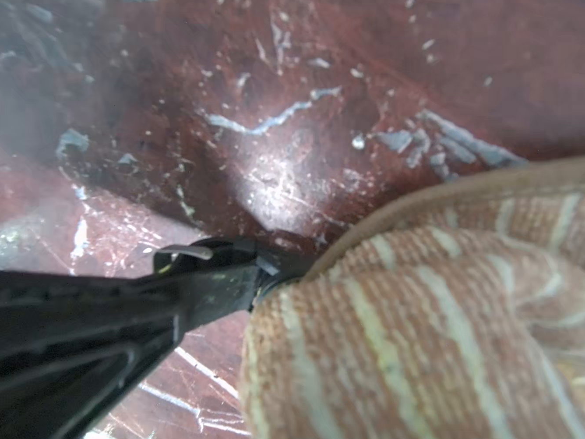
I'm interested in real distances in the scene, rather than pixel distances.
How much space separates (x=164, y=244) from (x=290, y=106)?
0.07 meters

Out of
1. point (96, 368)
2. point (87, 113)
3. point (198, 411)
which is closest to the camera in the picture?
point (96, 368)

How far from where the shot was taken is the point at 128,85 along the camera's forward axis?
0.274 feet

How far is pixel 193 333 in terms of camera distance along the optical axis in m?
0.13

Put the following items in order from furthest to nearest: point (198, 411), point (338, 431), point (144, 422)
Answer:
point (144, 422), point (198, 411), point (338, 431)

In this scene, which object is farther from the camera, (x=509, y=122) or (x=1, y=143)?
(x=1, y=143)

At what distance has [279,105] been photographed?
0.08 meters

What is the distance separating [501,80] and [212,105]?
70 millimetres

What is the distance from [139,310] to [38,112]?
0.243 feet

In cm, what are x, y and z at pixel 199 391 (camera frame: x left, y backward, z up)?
(4.8, -15.6, -8.2)

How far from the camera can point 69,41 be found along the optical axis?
0.267 feet

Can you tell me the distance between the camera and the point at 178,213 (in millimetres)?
102

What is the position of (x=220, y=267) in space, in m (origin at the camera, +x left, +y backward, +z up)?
(0.021, -0.088, -0.013)

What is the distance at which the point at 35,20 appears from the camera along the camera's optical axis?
0.08 metres

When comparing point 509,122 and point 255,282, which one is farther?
point 255,282

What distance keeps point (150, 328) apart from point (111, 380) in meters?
0.01

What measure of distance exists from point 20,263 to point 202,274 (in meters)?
0.12

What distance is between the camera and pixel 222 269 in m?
0.09

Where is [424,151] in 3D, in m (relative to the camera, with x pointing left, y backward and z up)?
(-0.033, -0.073, 0.016)

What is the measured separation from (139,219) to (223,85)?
58mm

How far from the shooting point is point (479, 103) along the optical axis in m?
0.07

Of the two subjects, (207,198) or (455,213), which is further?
(207,198)

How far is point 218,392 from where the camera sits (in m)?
0.15
